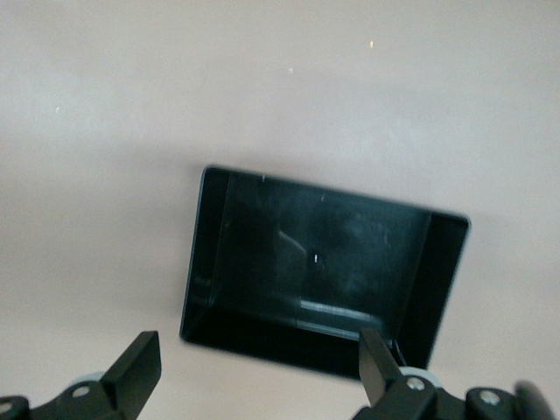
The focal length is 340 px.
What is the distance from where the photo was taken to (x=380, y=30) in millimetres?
455

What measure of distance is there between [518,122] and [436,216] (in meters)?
0.170

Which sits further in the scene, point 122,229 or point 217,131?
point 122,229

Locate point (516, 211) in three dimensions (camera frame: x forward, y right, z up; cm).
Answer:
(47.9, 33.5, 0.0)

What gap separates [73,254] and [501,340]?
0.696 m

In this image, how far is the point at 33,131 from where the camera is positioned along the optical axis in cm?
52.7

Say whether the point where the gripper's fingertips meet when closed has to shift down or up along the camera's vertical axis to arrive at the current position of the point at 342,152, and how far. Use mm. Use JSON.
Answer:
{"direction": "up", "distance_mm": 144}

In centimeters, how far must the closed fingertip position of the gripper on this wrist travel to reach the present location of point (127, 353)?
6.1

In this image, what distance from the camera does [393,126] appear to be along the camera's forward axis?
47.6cm

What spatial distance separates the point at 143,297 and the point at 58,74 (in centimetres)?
37.1

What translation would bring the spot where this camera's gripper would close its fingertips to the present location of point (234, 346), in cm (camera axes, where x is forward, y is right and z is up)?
(30.4, -5.6, -12.8)

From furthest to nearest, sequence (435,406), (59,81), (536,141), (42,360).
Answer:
1. (42,360)
2. (59,81)
3. (536,141)
4. (435,406)

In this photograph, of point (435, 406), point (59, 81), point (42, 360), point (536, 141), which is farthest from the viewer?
point (42, 360)

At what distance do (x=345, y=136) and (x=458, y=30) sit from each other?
20.1 cm

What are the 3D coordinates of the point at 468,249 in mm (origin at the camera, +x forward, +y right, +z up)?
(498, 276, -57)

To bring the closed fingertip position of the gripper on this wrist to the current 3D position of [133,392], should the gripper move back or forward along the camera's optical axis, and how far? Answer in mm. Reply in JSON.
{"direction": "back", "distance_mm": 42}

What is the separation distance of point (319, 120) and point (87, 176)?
0.372 metres

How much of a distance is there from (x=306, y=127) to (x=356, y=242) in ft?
0.610

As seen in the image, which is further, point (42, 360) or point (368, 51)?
point (42, 360)

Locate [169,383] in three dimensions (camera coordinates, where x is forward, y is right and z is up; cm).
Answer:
(58.4, -19.6, -30.0)

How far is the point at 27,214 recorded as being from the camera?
554 millimetres

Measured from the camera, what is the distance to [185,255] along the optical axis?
0.543 meters

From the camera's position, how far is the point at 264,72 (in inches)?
18.89

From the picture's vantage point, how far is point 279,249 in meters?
0.523

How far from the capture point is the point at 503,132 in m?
0.463

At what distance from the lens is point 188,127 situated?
504 millimetres
